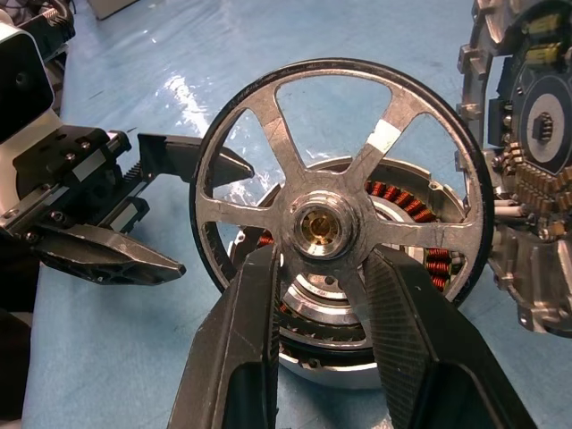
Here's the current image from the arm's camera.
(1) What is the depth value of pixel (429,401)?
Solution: The depth is 0.062 meters.
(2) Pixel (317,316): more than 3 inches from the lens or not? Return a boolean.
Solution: True
